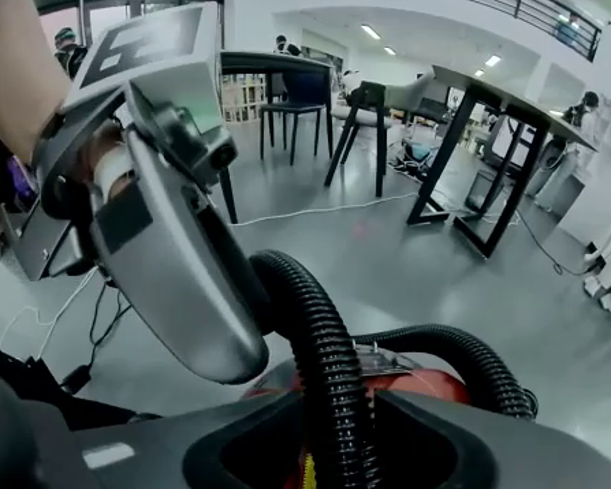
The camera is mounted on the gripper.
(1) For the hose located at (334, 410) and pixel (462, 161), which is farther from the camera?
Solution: pixel (462, 161)
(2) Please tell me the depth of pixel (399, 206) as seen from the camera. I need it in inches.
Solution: 47.8 inches
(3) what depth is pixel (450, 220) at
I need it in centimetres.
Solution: 113.3 centimetres
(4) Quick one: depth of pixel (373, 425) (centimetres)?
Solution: 8.2 centimetres
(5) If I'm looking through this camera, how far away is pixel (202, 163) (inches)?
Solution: 4.8 inches
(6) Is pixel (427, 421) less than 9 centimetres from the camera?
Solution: yes
